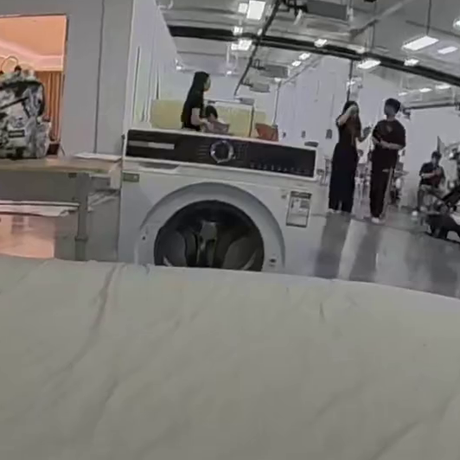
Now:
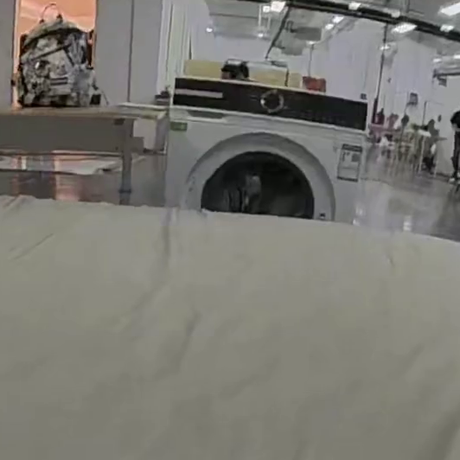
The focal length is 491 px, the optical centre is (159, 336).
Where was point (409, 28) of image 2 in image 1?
[374, 64]
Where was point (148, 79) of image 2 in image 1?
[115, 117]
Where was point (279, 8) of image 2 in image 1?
[246, 46]
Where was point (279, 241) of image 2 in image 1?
[215, 294]
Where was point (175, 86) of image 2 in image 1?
[130, 137]
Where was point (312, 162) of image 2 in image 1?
[261, 209]
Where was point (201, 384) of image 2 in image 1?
[114, 445]
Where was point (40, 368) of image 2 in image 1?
out of view
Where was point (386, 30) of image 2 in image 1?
[352, 66]
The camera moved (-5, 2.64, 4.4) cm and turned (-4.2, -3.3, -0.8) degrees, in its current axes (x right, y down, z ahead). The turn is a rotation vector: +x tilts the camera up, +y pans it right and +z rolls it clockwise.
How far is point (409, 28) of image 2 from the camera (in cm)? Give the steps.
Same point in image 1: (374, 64)
Lens distortion: too large to triangulate
Depth by eye ≈ 585.7 cm
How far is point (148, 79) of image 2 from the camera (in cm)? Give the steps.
Same point in image 1: (115, 117)
Lens distortion: too large to triangulate
Depth by eye ≈ 578.9 cm
